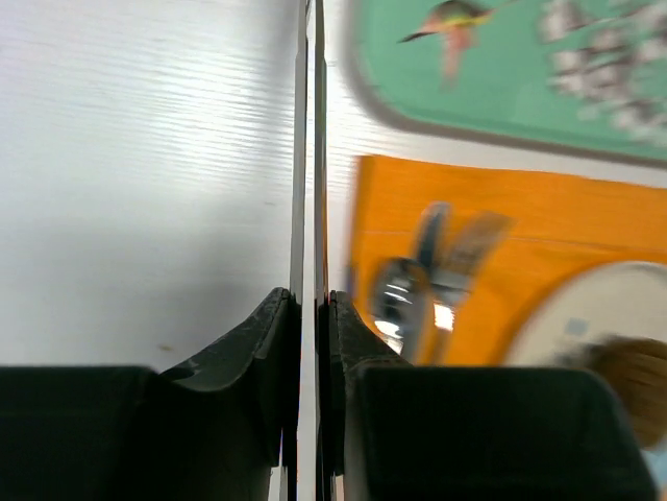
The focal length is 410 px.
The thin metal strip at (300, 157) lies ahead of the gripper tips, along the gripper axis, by 10.4 centimetres.
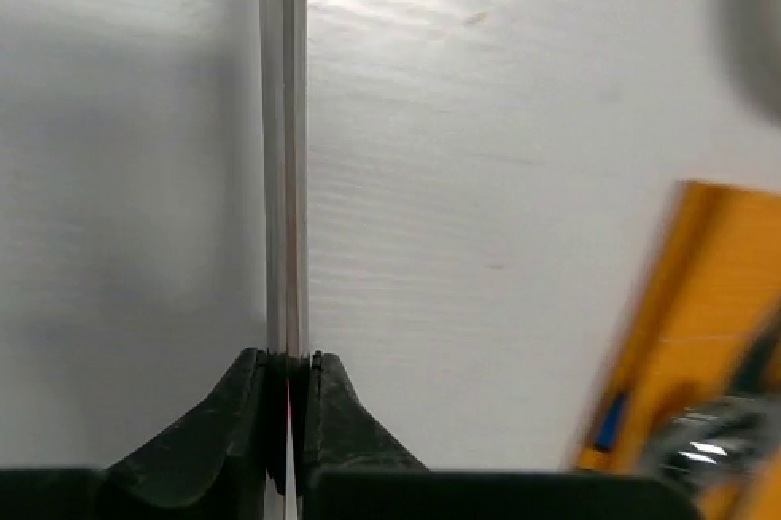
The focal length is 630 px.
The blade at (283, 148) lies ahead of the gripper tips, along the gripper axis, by 4.0 centimetres.
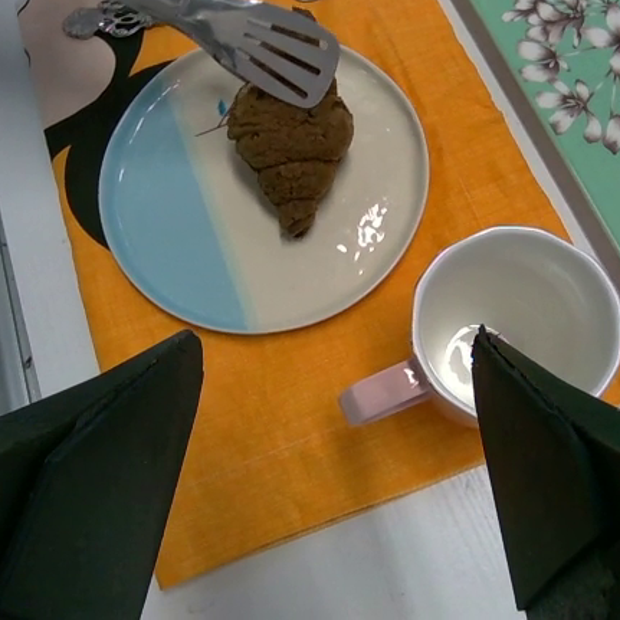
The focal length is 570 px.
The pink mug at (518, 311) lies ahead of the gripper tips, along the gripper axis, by 8.1 centimetres.
